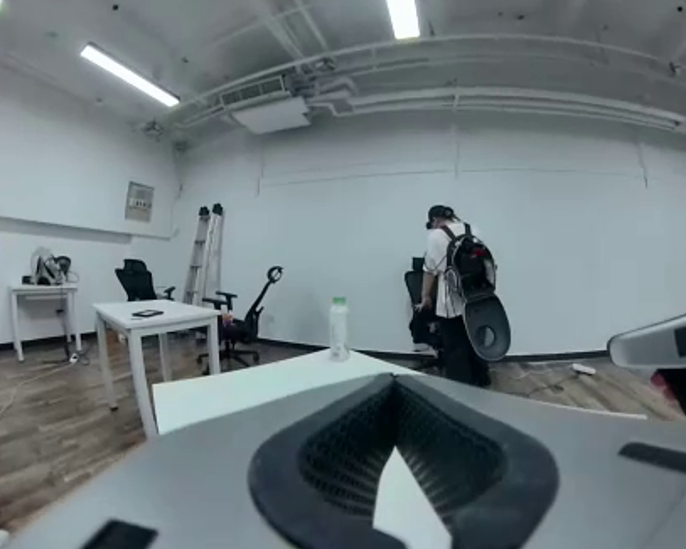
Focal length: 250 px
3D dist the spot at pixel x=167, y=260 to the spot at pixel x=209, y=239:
4.1ft
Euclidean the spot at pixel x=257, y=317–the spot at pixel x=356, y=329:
3.7ft
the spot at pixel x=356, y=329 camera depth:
10.0ft
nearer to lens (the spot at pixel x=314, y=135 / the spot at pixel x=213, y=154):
the spot at pixel x=314, y=135
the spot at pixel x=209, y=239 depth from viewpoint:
11.8ft
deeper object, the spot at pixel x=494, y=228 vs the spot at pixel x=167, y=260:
the spot at pixel x=167, y=260
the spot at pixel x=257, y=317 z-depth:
8.9ft
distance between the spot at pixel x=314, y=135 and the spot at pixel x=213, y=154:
6.2ft
